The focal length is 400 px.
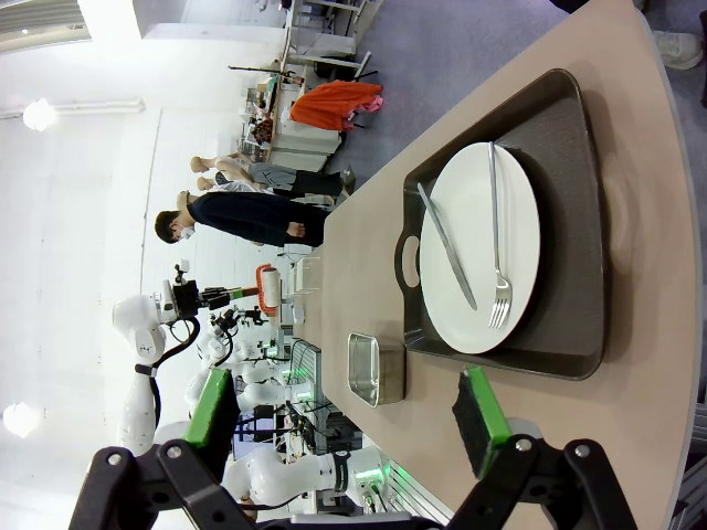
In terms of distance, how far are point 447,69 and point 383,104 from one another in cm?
107.5

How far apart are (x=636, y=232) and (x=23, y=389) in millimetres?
5542

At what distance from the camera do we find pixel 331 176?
155.51 inches

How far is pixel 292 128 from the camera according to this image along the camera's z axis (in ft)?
12.666

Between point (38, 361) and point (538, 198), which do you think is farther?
point (38, 361)

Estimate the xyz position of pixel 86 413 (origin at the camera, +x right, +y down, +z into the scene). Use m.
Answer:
(-3.188, 1.679, 3.804)

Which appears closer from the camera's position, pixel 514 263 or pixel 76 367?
pixel 514 263

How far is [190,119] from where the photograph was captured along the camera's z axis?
4.283 meters

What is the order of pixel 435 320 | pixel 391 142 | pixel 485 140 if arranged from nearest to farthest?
pixel 485 140
pixel 435 320
pixel 391 142

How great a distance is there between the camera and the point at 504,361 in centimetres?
41.4

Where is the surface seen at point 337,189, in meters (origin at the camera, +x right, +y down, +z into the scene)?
(-0.175, -0.833, 3.964)

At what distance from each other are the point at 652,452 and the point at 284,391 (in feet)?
7.363

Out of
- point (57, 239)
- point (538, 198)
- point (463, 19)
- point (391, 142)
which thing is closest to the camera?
point (538, 198)

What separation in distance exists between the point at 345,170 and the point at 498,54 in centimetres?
244.7

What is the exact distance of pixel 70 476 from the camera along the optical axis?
3641 mm

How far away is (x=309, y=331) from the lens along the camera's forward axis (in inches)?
98.45

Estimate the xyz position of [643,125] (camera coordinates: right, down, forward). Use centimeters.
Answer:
(24.2, -12.4, 25.8)

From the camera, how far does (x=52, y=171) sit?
371.7 cm

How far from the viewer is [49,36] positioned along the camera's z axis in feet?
10.001

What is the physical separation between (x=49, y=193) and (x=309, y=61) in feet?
11.121

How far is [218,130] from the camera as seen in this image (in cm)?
439.0

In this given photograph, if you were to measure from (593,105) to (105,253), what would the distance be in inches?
188.11
